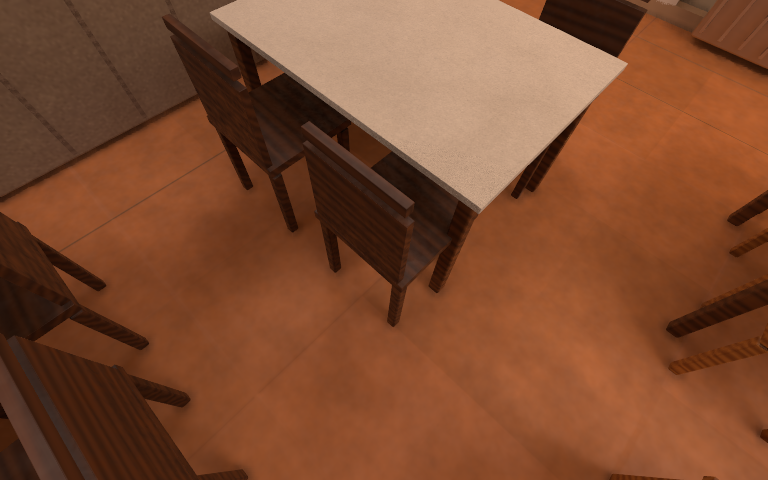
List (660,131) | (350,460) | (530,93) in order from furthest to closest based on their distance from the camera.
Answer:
(660,131), (350,460), (530,93)

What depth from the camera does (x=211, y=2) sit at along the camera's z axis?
205.0 centimetres

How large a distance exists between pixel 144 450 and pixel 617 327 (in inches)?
71.99

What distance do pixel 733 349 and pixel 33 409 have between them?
1.97 m

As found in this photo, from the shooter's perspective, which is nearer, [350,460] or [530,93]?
[530,93]

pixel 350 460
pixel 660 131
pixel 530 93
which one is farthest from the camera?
pixel 660 131

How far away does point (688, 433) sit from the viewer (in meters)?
1.48

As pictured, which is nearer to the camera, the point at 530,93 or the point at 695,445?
the point at 530,93

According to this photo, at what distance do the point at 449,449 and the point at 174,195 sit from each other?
1809 mm

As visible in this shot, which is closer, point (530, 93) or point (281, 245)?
point (530, 93)

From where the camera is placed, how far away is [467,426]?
1.46 metres

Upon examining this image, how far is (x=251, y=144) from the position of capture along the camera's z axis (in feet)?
4.55

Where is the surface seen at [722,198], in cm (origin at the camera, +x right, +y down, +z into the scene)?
(192.0, -23.5, 209.0)

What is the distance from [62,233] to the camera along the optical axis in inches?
72.04

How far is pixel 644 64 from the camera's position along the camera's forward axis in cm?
269.1

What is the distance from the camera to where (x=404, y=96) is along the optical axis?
127.6cm

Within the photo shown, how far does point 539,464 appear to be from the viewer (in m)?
1.41

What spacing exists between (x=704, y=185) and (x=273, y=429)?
2613mm

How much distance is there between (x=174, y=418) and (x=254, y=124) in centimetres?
117.1

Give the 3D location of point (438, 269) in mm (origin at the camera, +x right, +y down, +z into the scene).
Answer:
(231, 125, 1558)

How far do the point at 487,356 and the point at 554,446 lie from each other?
0.40 meters

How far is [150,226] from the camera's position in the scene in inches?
73.52

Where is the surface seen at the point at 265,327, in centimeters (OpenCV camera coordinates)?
(-52.5, 38.8, 163.2)
